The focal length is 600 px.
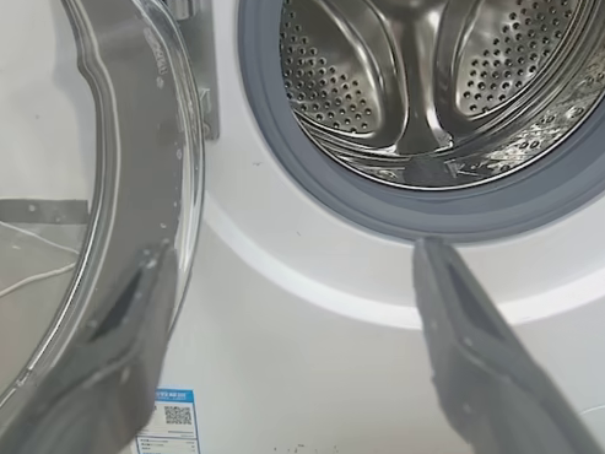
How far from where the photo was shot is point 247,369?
0.58m

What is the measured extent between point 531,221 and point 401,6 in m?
0.40

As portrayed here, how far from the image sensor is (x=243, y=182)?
503 mm

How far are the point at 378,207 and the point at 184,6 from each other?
0.22 meters

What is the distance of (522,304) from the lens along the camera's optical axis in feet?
1.78

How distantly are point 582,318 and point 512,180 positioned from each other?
139 mm

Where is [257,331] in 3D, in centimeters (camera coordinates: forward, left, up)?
(55.8, 4.3, -9.7)

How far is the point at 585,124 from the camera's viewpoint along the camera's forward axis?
50.9cm

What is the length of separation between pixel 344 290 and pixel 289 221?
8.5 cm

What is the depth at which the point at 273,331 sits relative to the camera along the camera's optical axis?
21.93 inches

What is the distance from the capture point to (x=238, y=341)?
0.57 metres

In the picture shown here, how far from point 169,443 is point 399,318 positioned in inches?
11.30

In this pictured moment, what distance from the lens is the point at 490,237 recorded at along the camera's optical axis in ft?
1.70

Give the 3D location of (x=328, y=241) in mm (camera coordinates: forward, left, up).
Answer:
(526, -21, -12)

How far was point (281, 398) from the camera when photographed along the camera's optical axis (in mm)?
601

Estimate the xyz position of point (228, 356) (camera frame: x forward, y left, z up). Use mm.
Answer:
(574, 71, -123)

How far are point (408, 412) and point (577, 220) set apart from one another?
25.0 centimetres

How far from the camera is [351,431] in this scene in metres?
0.62
